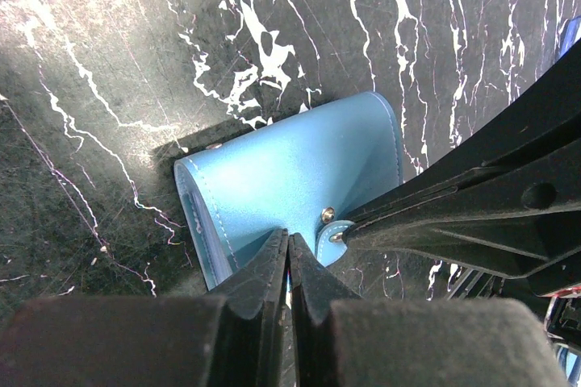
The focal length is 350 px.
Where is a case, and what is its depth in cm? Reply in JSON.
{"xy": [294, 172], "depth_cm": 14.6}
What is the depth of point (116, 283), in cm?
13.5
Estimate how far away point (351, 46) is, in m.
0.18
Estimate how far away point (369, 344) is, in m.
0.03
